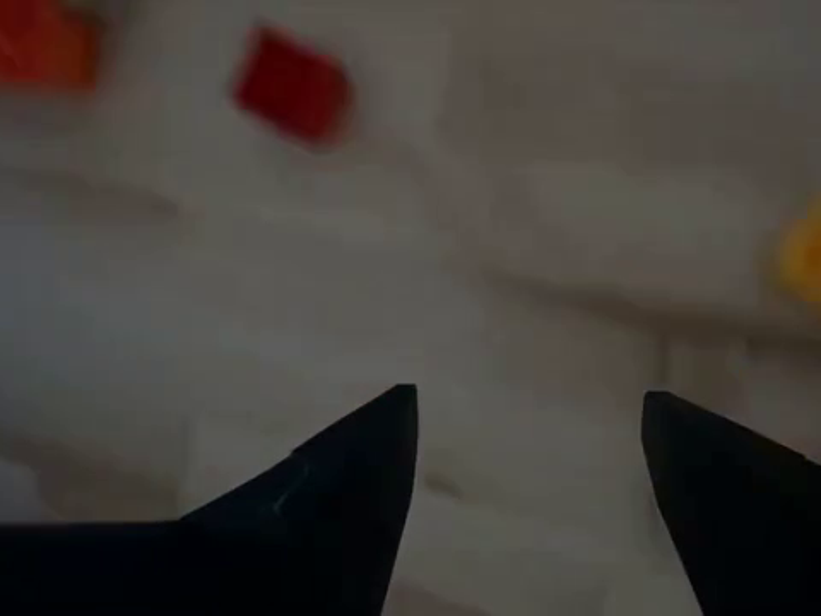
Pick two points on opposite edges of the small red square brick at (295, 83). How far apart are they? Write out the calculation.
Actual size ≈ 3.0 cm
Edge pixels: (274, 126), (313, 50)
Size in pixels = √((313 - 274)² + (126 - 50)²) = 85 px
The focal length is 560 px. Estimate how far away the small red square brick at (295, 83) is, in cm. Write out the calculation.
Depth = focal length × actual size / size in pixels = 560 × 3.0 / 85 = 19.8 cm
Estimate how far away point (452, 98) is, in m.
0.214
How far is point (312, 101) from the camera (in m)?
0.202
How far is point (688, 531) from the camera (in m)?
0.087
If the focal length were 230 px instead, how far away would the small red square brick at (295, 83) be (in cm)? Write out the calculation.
Depth = focal length × actual size / size in pixels = 230 × 3.0 / 85 = 8.1 cm
